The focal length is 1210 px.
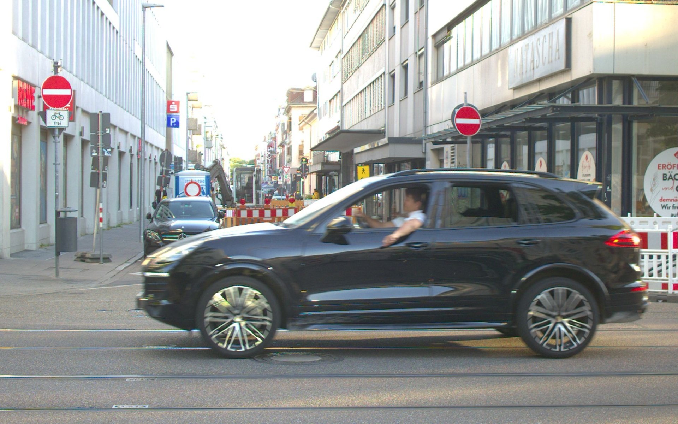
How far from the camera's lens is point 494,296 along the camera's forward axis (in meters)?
11.0

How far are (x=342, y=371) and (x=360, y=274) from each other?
0.97 m

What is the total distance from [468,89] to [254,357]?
86.0 feet

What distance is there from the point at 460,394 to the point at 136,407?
2443mm

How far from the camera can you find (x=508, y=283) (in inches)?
425

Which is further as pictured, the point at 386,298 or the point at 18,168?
the point at 18,168

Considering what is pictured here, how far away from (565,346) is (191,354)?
3416 millimetres

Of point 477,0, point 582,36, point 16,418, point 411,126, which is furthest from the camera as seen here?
point 411,126

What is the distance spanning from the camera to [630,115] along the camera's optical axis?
23.0 metres

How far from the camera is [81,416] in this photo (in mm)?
8134

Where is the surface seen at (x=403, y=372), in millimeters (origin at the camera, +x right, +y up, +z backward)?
(560, -1373, -10137)

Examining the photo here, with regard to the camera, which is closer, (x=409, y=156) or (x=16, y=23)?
(x=16, y=23)

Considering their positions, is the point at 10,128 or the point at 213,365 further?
the point at 10,128

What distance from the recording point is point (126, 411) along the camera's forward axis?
841 cm

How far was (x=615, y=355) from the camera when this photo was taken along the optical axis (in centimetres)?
1100

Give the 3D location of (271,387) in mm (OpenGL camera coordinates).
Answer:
(-512, -1384, -9411)

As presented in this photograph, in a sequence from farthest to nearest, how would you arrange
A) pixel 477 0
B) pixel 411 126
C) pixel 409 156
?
1. pixel 411 126
2. pixel 409 156
3. pixel 477 0

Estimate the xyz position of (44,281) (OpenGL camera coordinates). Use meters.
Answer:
(-4.85, -1.21, -20.07)

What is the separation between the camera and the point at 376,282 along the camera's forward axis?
1078 centimetres

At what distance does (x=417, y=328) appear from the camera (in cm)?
1086

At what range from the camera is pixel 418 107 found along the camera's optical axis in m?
47.3

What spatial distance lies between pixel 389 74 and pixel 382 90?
4674 mm

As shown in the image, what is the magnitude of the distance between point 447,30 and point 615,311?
30.3 metres
